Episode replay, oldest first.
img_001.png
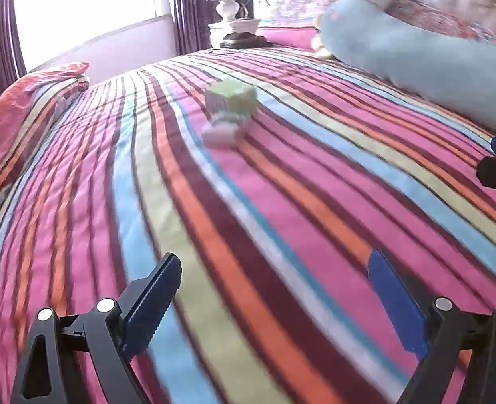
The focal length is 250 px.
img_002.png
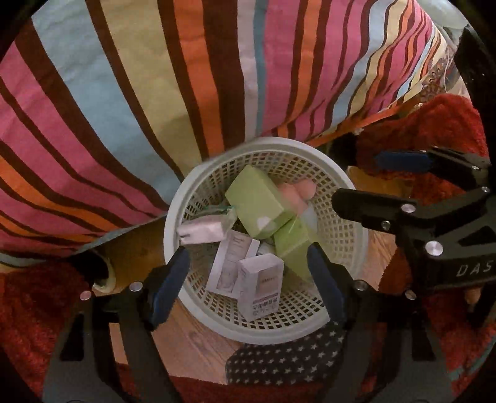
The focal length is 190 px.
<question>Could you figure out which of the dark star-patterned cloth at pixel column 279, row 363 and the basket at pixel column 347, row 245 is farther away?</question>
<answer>Checking the dark star-patterned cloth at pixel column 279, row 363 against the basket at pixel column 347, row 245, the farther from the camera turns out to be the basket.</answer>
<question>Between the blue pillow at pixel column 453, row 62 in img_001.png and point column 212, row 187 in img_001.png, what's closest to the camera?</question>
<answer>The nearer to the camera, of the blue pillow at pixel column 453, row 62 in img_001.png and point column 212, row 187 in img_001.png, is point column 212, row 187 in img_001.png.</answer>
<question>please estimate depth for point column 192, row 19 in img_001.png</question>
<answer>The picture puts point column 192, row 19 in img_001.png at a depth of 1874 millimetres.</answer>
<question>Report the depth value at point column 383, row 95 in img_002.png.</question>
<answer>Seen from the camera, point column 383, row 95 in img_002.png lies at a depth of 259 millimetres.</answer>
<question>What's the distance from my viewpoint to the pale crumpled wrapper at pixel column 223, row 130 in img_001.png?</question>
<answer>The picture puts the pale crumpled wrapper at pixel column 223, row 130 in img_001.png at a depth of 319 millimetres.</answer>
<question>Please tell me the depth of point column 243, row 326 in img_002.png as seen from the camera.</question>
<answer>The distance between the lens and point column 243, row 326 in img_002.png is 194 millimetres.</answer>
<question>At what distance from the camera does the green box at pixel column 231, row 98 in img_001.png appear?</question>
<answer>Measured from the camera, the green box at pixel column 231, row 98 in img_001.png is 351 millimetres away.</answer>
